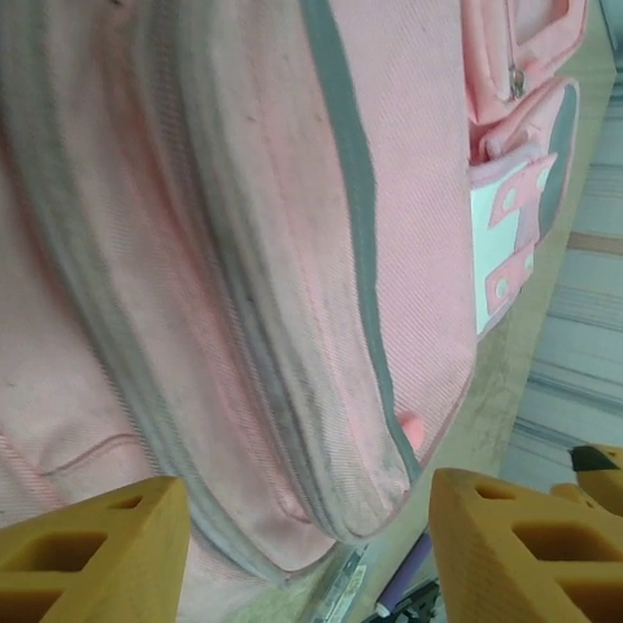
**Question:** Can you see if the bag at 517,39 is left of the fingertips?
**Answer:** No.

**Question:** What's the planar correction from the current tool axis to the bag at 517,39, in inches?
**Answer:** 3.9 in to the right and 3.2 in up.

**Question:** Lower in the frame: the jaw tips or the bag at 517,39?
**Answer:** The jaw tips.

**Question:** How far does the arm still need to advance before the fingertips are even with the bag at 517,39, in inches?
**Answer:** Around 7.8 in.

